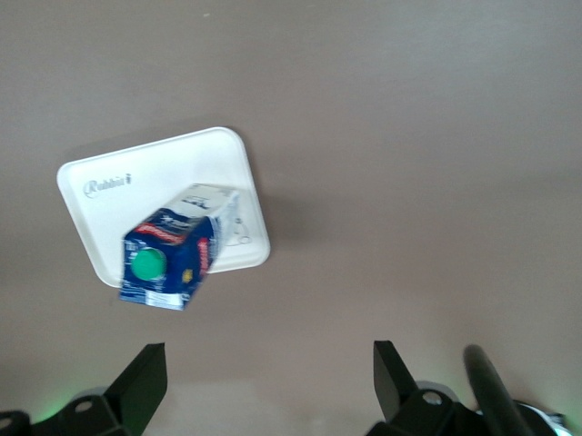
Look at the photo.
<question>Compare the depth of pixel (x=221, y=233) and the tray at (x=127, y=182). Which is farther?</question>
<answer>That's the tray at (x=127, y=182).</answer>
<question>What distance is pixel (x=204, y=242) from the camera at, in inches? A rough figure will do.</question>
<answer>It's roughly 16 inches from the lens.</answer>
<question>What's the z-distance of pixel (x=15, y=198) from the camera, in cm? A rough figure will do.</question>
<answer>About 57 centimeters.</answer>
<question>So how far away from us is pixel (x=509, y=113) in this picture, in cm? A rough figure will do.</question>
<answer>About 46 centimeters.</answer>
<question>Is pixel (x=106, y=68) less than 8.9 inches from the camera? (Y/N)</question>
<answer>N.</answer>
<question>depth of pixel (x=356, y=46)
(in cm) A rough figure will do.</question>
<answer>It's roughly 45 centimeters from the lens.</answer>
